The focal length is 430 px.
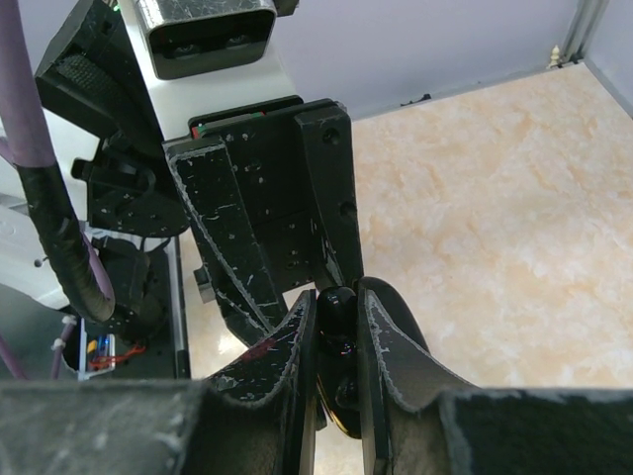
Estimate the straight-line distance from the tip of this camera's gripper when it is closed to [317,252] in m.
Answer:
0.056

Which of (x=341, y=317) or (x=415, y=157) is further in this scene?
(x=415, y=157)

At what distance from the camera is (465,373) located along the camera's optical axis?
1.545 ft

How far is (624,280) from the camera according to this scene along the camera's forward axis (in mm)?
493

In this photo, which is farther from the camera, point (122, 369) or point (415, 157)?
point (415, 157)

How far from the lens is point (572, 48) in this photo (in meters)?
0.715

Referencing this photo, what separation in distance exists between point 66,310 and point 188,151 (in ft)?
1.231

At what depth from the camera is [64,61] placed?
20.3 centimetres

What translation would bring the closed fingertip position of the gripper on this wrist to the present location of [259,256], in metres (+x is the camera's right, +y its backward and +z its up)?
(-0.031, -0.027, 0.014)

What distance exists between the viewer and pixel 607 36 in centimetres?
66.0

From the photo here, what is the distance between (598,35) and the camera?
678 millimetres

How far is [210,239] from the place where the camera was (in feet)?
0.563

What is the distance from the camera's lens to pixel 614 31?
2.112 ft

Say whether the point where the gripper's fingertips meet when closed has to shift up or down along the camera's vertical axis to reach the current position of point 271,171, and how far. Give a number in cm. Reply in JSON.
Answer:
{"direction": "up", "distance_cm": 5.0}

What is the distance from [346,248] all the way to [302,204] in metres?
0.031

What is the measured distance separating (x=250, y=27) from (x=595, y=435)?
6.21 inches

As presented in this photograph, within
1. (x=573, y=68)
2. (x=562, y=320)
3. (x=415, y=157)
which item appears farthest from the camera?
(x=573, y=68)

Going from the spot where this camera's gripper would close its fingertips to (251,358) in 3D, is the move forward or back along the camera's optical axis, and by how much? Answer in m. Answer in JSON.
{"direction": "back", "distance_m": 0.060}

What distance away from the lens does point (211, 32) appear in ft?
0.486

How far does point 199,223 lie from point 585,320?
19.15 inches

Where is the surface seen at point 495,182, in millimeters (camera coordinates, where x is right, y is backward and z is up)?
(256, -593, 79)

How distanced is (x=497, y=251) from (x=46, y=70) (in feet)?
1.637

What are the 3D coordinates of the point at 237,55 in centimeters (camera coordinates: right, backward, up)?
(-3.0, -16.7, 7.0)

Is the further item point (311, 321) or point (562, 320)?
point (562, 320)

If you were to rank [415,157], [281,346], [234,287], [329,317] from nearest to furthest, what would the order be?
[281,346] → [329,317] → [234,287] → [415,157]

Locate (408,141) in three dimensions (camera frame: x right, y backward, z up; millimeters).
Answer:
(144, -654, 149)

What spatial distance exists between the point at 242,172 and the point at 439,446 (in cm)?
15.8
